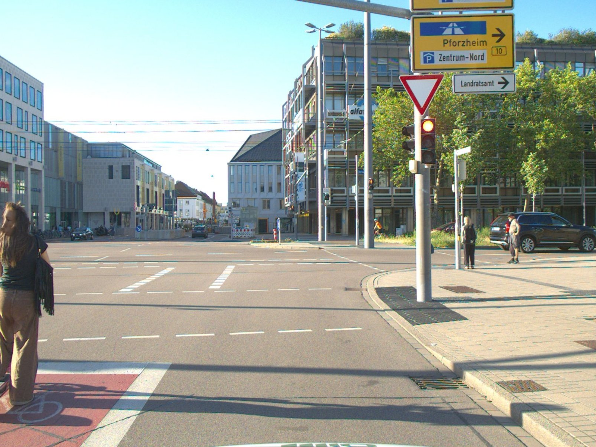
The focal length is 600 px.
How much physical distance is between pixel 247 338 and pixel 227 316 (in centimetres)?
174

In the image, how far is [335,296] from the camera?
12.0 metres

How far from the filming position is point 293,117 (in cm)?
7697

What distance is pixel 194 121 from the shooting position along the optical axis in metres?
33.7

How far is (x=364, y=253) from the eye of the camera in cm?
2548

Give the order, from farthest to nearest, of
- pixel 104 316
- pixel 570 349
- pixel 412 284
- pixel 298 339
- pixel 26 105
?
pixel 26 105
pixel 412 284
pixel 104 316
pixel 298 339
pixel 570 349

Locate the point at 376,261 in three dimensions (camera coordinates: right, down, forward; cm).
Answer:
(286, 131, 2199)

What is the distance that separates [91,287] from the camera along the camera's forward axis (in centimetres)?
1354

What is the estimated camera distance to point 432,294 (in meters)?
11.9

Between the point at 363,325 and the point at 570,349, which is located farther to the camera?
the point at 363,325

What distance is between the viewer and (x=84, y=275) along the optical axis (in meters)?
16.9

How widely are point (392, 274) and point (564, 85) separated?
156 feet

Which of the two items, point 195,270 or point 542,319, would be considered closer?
point 542,319

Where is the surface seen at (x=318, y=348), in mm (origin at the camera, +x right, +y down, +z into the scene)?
(248, 1433, 7274)

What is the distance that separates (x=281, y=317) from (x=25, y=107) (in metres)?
80.3

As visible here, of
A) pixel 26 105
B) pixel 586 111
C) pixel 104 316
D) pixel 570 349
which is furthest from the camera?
pixel 26 105

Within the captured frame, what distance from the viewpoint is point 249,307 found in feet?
34.6

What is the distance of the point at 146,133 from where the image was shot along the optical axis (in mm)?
36379

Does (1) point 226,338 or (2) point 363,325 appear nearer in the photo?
(1) point 226,338

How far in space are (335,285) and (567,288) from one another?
16.4 feet

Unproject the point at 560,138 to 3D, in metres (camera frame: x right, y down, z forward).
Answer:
(23.64, -7.33, 54.14)

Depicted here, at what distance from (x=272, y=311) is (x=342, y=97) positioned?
195 feet

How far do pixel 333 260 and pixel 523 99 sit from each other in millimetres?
55714
